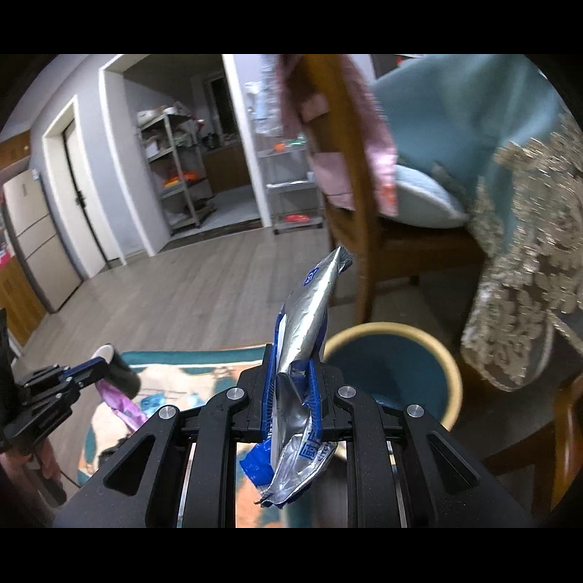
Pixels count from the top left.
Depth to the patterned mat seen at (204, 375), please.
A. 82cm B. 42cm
B.
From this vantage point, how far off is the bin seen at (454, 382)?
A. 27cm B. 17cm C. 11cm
A.
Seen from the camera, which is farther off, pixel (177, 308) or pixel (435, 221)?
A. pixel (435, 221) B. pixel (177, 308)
B.
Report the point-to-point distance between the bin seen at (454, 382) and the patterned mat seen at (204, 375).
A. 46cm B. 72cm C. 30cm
A.
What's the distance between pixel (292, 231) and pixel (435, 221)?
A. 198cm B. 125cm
B.
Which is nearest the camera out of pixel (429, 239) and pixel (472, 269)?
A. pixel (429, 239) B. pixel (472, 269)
A.
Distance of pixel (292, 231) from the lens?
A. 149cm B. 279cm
A.
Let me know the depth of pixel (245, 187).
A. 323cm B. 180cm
A.
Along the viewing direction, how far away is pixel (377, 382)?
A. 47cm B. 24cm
A.
